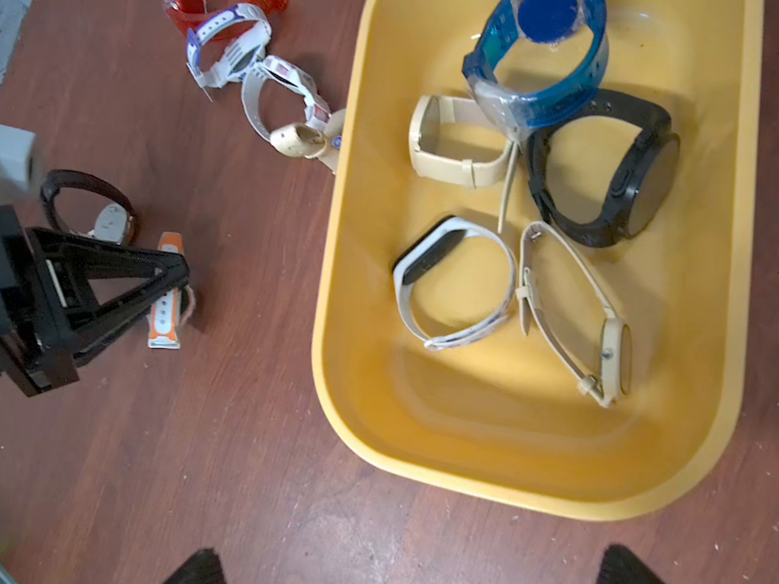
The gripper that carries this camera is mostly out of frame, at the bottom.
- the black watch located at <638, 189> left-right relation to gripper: right
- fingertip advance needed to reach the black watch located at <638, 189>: 12.4 centimetres
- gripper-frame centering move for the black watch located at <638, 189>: right 9.0 centimetres and up 5.3 centimetres
